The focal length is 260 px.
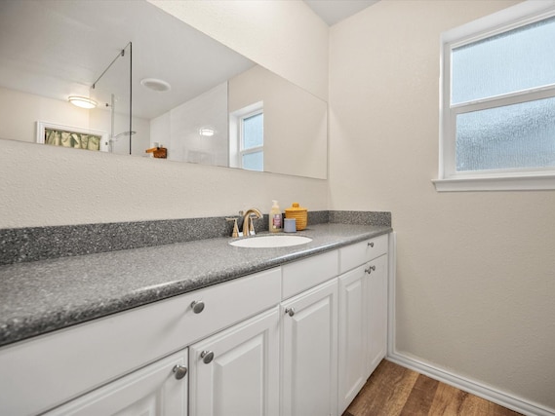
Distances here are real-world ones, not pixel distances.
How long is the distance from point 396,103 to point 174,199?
1.50 meters

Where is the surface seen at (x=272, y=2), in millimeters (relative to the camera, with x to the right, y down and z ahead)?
(-27, -1279, 1626)

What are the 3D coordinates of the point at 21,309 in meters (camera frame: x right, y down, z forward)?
(-0.43, 0.17, 0.46)

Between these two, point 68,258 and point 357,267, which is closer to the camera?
point 68,258

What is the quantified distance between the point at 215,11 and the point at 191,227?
3.54 ft

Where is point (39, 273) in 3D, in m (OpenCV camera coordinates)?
(-0.60, 0.16, 0.68)

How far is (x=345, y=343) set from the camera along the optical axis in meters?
1.22

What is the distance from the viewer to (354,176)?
1911 millimetres

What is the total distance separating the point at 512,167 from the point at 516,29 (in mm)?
768

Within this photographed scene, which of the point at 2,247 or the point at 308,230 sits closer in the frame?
the point at 2,247

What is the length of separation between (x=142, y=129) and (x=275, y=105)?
2.84 feet

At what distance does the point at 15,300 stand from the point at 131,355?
0.23m

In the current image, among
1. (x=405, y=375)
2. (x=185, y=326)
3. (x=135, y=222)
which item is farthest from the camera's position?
(x=405, y=375)

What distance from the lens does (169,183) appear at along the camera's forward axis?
1.17 metres

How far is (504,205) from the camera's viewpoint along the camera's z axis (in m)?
1.32

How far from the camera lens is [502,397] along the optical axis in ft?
4.31

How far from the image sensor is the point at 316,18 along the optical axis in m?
1.96

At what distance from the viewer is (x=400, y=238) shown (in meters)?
1.68

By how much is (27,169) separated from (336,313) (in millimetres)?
1237

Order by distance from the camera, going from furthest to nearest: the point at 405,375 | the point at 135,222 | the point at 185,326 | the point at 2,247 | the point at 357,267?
1. the point at 405,375
2. the point at 357,267
3. the point at 135,222
4. the point at 2,247
5. the point at 185,326

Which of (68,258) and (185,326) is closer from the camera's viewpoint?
(185,326)

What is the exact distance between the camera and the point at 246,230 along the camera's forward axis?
4.57 feet

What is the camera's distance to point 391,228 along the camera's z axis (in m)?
1.71
